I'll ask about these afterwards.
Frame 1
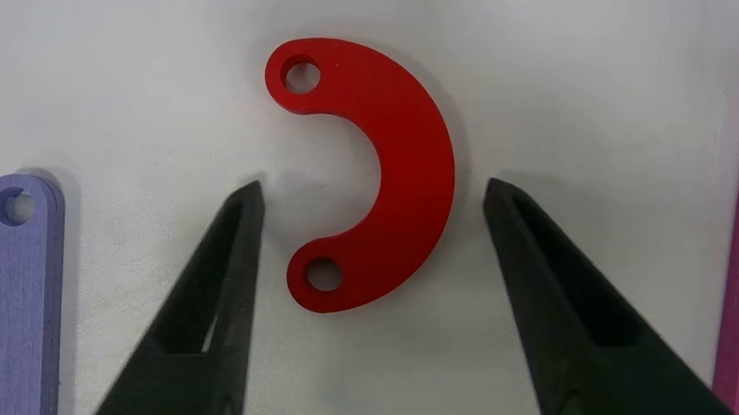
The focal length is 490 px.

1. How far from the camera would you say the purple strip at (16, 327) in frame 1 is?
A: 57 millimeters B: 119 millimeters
B
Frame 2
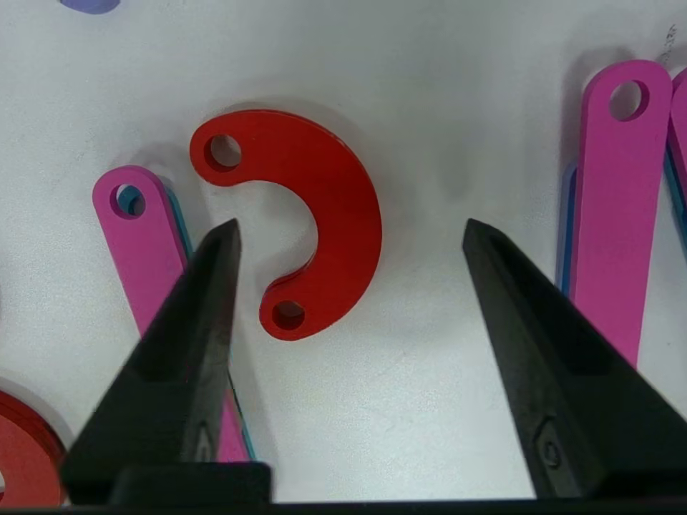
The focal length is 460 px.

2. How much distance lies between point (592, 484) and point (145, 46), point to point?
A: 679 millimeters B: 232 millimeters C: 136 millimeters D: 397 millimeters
C
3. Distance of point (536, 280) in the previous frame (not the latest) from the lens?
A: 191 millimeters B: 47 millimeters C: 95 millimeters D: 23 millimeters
C
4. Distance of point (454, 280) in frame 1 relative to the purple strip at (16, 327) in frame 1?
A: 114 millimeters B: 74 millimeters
A
